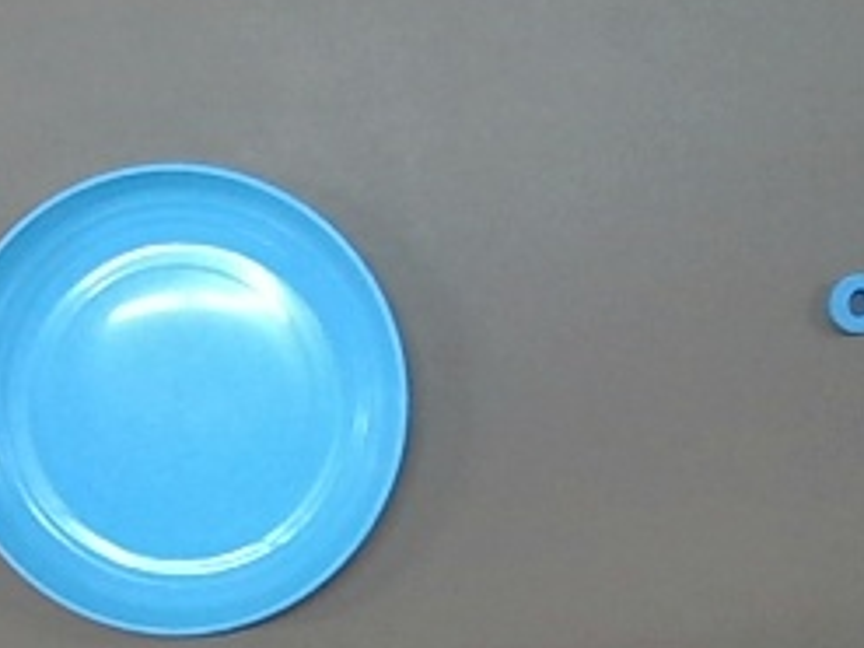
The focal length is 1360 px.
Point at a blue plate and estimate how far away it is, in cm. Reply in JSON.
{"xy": [173, 362], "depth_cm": 58.5}
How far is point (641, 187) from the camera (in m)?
0.57
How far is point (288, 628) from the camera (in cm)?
59.9
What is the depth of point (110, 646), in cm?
60.6
